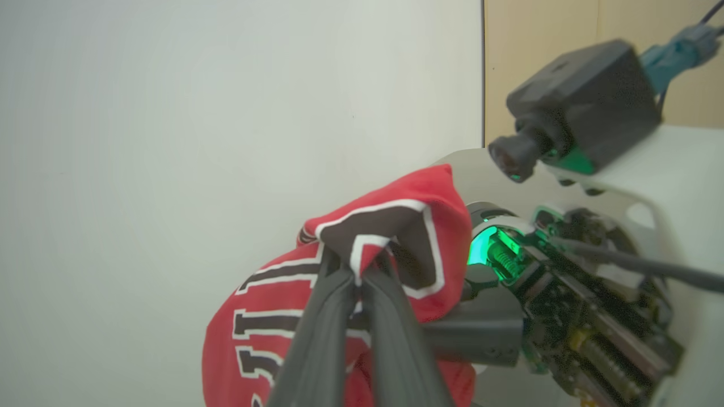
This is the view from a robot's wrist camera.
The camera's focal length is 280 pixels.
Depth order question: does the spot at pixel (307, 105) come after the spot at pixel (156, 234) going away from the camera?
Yes
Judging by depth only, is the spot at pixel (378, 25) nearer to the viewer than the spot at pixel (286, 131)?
No
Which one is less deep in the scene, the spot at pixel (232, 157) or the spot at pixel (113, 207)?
The spot at pixel (113, 207) is nearer the lens.
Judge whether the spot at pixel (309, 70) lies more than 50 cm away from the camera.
Yes
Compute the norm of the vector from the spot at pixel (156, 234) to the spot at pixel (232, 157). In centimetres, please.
Around 18.9 cm, point to point.
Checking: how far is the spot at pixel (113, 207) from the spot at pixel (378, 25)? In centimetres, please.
Approximately 81.8 cm.
